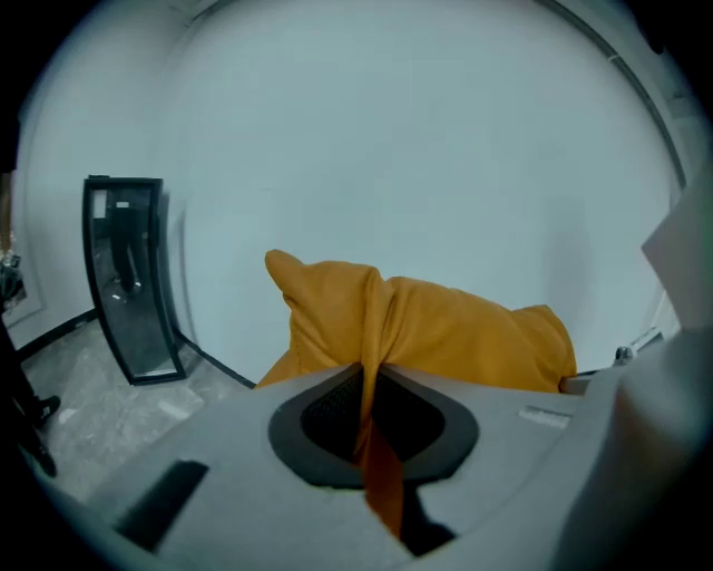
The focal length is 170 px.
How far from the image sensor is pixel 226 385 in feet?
2.360

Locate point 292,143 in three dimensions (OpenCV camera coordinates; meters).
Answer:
(-0.186, -0.391, 0.367)

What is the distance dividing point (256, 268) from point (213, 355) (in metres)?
0.694

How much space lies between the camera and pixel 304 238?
0.442 m

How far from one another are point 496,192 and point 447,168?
143mm

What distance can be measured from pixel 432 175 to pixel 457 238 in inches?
6.52

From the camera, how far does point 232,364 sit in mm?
697

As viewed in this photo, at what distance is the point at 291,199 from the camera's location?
0.415m

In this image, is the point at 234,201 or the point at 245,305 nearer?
the point at 234,201

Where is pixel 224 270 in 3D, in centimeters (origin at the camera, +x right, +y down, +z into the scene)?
(-49.7, -5.0, 52.1)

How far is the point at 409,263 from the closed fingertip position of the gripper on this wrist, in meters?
0.348

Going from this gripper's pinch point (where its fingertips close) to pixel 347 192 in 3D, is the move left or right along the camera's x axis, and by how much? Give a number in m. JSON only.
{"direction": "left", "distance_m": 0.039}

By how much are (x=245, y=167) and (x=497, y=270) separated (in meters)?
0.802

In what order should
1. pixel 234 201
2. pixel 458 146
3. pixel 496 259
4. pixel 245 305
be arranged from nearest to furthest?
pixel 458 146
pixel 496 259
pixel 234 201
pixel 245 305

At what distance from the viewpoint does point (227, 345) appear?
64.2 centimetres

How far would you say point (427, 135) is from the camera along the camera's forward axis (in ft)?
1.037

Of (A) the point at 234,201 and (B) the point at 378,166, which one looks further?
(A) the point at 234,201

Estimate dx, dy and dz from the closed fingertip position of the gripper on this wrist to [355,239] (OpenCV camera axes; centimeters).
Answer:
(-1.7, -16.9, 31.2)

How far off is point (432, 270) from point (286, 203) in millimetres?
436

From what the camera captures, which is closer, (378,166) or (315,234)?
(378,166)

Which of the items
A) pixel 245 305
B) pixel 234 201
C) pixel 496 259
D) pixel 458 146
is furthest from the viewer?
pixel 245 305

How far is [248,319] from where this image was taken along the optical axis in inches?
22.26

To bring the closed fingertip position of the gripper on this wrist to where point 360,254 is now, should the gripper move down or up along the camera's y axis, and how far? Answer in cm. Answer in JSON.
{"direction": "up", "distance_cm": 12.9}

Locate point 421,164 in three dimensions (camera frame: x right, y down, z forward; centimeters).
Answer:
(15.0, -28.9, 34.2)

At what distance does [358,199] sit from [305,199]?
0.142m

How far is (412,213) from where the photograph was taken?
382mm

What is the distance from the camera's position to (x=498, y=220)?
1.132 ft
